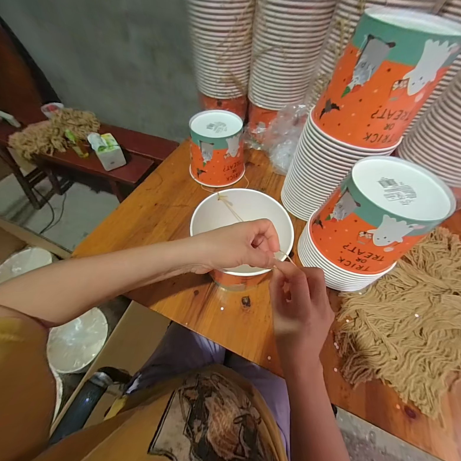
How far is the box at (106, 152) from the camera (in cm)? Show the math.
Endpoints: (94, 132), (116, 168)
Actual size: about 18.6 cm
Size in pixels = sqrt((116 - 94)^2 + (168 - 132)^2) = 42 px
Focal length: about 200 px
Depth = focal length * actual size / size in pixels = 200 * 18.6 / 42 = 88.6 cm
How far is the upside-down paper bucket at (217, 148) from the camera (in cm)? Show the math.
Endpoints: (216, 109), (216, 187)
Actual size: about 20.8 cm
Size in pixels = 187 - 109 = 78 px
Depth = focal length * actual size / size in pixels = 200 * 20.8 / 78 = 53.3 cm
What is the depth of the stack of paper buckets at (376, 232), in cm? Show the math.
Endpoints: (310, 267), (422, 167)
Actual size: about 26.5 cm
Size in pixels = sqrt((422 - 310)^2 + (267 - 167)^2) = 150 px
Depth = focal length * actual size / size in pixels = 200 * 26.5 / 150 = 35.3 cm
